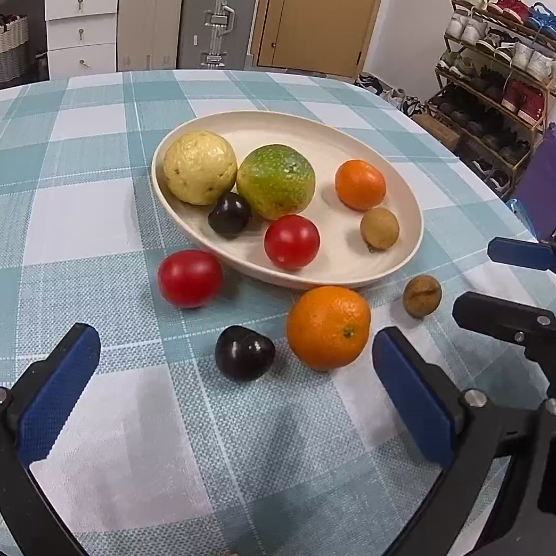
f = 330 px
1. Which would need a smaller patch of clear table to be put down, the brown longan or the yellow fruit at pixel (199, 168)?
The brown longan
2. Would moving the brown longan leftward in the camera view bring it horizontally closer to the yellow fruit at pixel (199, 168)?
Yes
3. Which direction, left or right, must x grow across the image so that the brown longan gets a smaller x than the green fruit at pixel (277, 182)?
Left
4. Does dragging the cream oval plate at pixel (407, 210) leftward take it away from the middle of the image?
No
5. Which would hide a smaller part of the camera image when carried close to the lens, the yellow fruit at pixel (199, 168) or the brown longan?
The brown longan
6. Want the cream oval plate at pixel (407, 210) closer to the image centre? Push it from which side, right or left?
Right
